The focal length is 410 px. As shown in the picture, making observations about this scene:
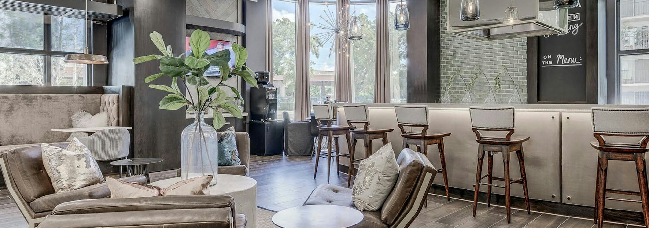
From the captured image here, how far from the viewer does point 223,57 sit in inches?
110

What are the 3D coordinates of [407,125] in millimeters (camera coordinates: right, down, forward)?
(961, 127, 4647)

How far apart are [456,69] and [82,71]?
663cm

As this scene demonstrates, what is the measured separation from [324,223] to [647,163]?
324cm

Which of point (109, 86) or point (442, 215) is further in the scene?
point (109, 86)

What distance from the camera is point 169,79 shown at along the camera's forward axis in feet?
21.6

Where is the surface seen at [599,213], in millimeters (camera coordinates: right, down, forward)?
(2269, 820, 3282)

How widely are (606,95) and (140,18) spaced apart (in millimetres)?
7268

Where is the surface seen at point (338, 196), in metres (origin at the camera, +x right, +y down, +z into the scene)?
(0.10, 0.60, 3.00)

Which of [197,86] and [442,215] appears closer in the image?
[197,86]

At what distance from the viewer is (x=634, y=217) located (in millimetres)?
3529

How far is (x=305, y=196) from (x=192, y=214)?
3473 millimetres

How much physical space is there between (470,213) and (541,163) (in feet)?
2.92

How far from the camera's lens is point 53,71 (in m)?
6.34

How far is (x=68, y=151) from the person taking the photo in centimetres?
332

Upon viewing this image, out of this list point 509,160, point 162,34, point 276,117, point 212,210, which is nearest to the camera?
point 212,210

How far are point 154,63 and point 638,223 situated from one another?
6492mm

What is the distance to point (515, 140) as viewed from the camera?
406 cm

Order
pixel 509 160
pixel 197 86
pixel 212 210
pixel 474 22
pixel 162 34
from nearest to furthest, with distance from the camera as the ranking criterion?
pixel 212 210 → pixel 197 86 → pixel 509 160 → pixel 474 22 → pixel 162 34

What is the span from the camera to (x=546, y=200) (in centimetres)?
400

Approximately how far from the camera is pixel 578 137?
3810 millimetres

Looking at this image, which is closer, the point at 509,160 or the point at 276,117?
the point at 509,160

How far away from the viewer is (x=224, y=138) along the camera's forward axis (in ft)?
13.9
